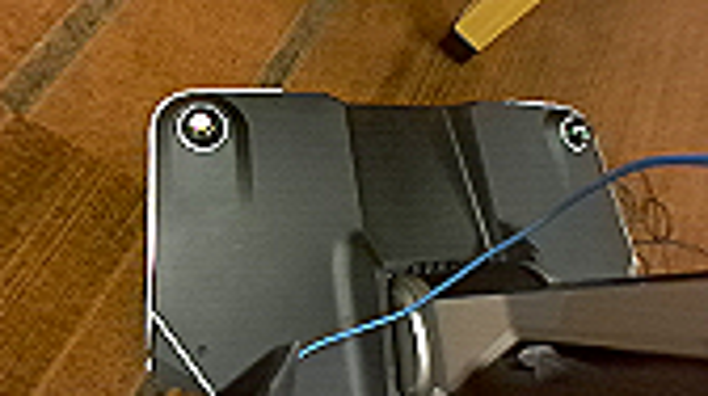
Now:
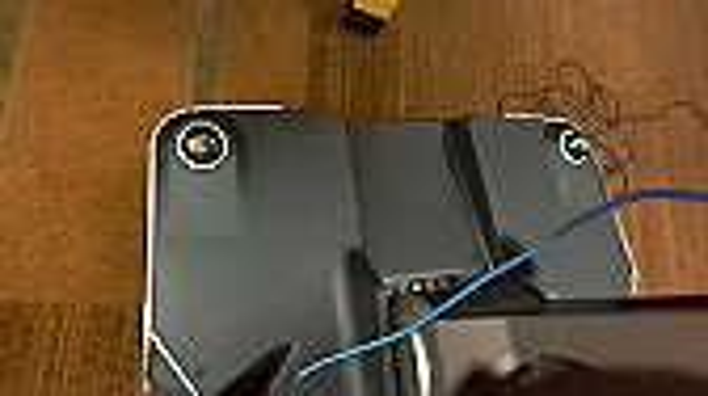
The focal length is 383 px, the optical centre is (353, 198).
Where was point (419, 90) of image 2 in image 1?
hidden
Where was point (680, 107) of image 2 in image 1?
out of view
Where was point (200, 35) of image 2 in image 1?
[313, 1]
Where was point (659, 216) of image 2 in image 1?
hidden
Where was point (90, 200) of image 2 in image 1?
[162, 89]
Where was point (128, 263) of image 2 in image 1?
hidden
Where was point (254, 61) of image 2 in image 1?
[349, 40]
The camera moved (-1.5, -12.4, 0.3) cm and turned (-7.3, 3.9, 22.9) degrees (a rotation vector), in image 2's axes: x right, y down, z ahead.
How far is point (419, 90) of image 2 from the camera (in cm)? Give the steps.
Same point in image 1: hidden, so can't triangulate
Depth by eye ≈ 88.6 cm
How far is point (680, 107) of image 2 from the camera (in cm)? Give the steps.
Same point in image 1: out of view, so can't triangulate
Depth by eye ≈ 117.0 cm
